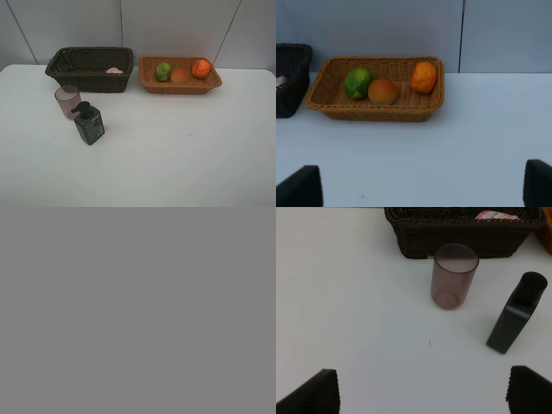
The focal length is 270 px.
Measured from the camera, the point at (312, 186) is eleven centimetres away.
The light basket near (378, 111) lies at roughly fifty-five centimetres from the camera.
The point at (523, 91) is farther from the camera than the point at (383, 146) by ten centimetres.
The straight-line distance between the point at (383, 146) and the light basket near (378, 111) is eight centimetres.
